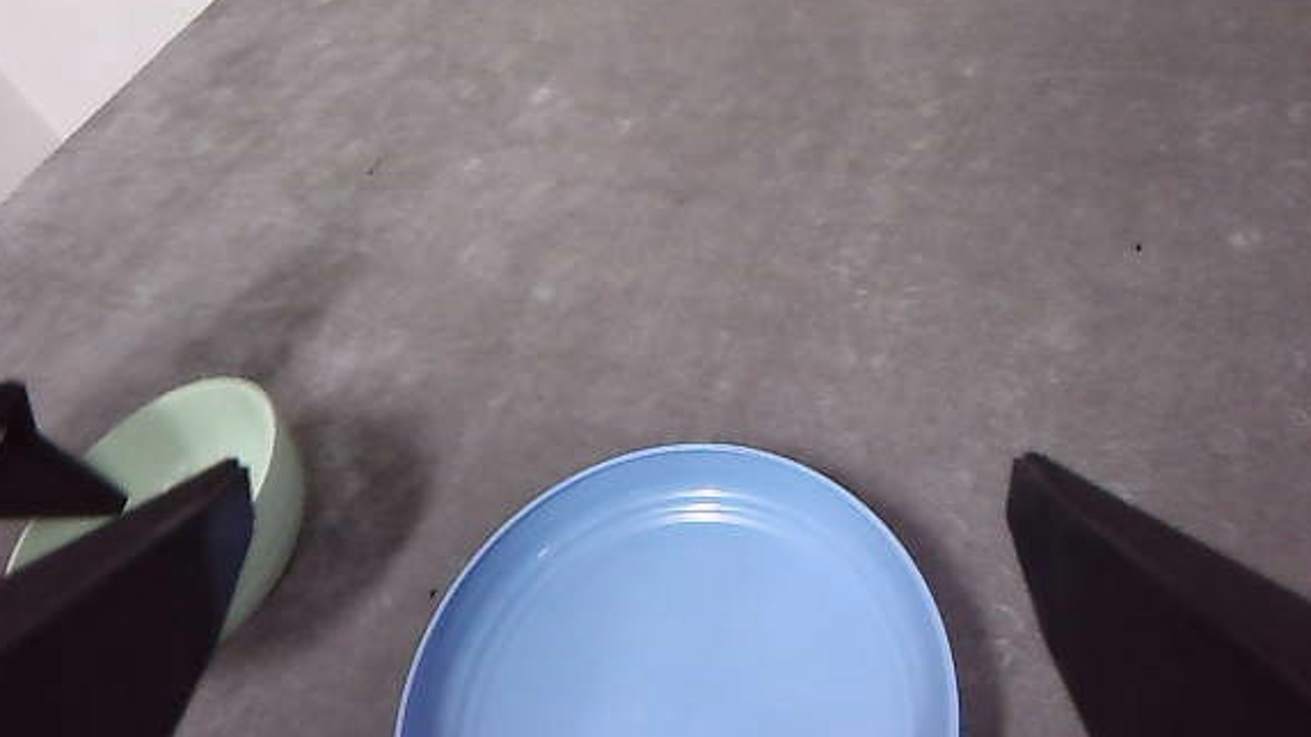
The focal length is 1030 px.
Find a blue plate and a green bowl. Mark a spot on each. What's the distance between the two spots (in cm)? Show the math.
Blue plate: at (694, 621), depth ≈ 39.3 cm
Green bowl: at (207, 422), depth ≈ 50.4 cm
Difference in the image plane ≈ 23.7 cm
Depth difference = 50.4 - 39.3 = 11.1 cm
Straight-line distance = √(difference in the image plane² + depth difference²) = √(23.7² + 11.1²) = 26.2 cm
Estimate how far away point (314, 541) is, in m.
0.480
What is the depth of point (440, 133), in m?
0.692
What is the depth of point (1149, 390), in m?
0.409
